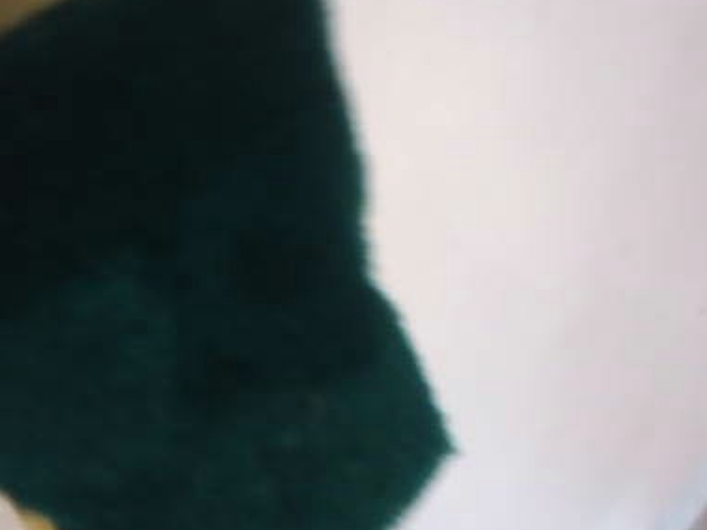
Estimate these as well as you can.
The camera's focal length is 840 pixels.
Question: Can you tell how far pixel (66, 448) is from the camera? Use a full sentence.
Answer: From the lens, pixel (66, 448) is about 10.1 centimetres away.

Question: Estimate the distance between the camera and pixel (586, 215). Use a full sentence.
Answer: Measured from the camera, pixel (586, 215) is 22.1 centimetres away.

Question: Find the distance between pixel (683, 254) and the camera. Use a full sentence.
Answer: The range from the camera to pixel (683, 254) is 26.9 centimetres.

Question: If I'm looking through this camera, how far away is pixel (245, 381)? Use a full sentence.
Answer: The estimated depth of pixel (245, 381) from the camera is 11.9 centimetres.

Question: Quick one: depth of pixel (163, 349)? Use a full sentence.
Answer: From the lens, pixel (163, 349) is about 10.8 centimetres away.

Question: What's the camera depth reading for pixel (394, 400)? Use a full sentence.
Answer: Pixel (394, 400) sits 14.1 centimetres from the camera.

